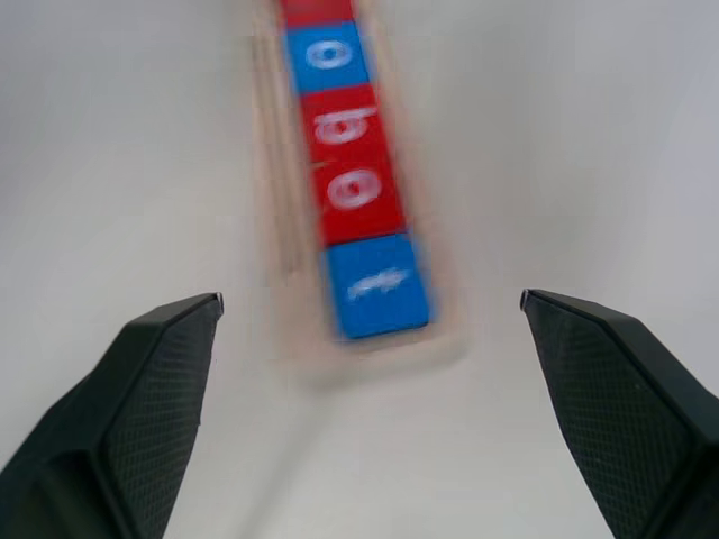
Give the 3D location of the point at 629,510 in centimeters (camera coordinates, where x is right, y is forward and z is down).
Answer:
(4.2, 6.6, 3.6)

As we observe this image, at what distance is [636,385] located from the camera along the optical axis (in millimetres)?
65

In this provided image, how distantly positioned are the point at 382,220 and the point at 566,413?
0.07 meters

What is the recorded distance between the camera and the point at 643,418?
0.209 ft

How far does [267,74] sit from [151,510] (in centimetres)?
15.7

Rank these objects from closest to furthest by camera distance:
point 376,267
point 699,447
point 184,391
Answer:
point 699,447 < point 184,391 < point 376,267

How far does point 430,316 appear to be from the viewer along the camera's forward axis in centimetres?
14.1

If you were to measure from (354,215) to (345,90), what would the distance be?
4.5 centimetres

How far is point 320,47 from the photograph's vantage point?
155 millimetres

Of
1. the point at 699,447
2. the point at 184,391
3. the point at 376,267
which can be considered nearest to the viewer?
the point at 699,447

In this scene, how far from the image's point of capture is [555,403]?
0.09 meters

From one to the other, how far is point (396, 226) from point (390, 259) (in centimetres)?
1.0

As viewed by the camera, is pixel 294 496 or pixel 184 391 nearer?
pixel 184 391

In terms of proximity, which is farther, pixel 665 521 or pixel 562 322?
pixel 562 322

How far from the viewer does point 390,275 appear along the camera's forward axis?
13.4 cm

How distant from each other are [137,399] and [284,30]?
143mm

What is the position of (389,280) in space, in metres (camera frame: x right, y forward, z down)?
(0.011, 0.134, 0.003)

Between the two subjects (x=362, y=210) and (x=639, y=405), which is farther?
(x=362, y=210)

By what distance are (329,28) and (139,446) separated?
0.15 metres

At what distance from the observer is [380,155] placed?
141 millimetres

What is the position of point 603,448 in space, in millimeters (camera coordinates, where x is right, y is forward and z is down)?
(41, 72, 30)

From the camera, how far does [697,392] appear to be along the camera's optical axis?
0.202 feet

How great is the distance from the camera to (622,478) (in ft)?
0.22
